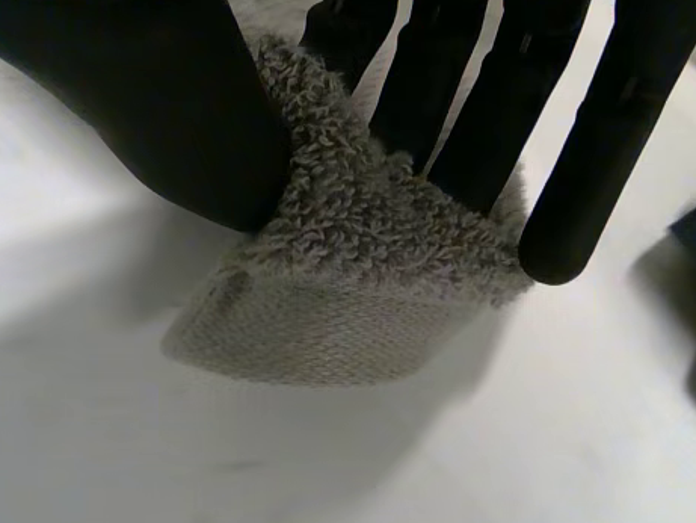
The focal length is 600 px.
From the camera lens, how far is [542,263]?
0.418 feet

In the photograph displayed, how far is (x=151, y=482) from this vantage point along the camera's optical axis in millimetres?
104

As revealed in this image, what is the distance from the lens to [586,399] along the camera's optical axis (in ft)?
0.56

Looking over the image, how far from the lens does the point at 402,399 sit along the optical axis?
14.0 cm

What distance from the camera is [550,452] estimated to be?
151 millimetres

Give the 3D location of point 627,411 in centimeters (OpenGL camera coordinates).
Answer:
(8.4, -4.5, -17.5)

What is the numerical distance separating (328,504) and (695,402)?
0.14m

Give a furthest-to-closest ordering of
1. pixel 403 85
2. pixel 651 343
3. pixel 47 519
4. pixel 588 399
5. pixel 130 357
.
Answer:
pixel 651 343 > pixel 588 399 > pixel 403 85 > pixel 130 357 > pixel 47 519

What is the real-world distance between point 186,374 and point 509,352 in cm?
9.2

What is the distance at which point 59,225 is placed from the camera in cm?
12.6

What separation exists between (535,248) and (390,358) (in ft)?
0.14

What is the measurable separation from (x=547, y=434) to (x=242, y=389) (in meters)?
0.08

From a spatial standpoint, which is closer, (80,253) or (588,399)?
(80,253)

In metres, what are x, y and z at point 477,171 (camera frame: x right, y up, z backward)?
(0.030, 0.021, -0.136)

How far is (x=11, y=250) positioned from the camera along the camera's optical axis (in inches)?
4.64

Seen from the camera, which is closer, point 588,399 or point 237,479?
point 237,479

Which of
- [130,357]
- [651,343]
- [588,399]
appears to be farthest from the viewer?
[651,343]

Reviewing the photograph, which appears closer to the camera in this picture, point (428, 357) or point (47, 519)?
point (47, 519)

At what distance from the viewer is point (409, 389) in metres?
0.14

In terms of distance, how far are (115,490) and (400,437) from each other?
6.1cm

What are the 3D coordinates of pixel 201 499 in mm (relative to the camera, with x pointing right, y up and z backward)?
(-26, -42, -106)

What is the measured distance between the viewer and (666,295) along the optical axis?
228 millimetres

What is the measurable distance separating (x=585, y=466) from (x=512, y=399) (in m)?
0.03
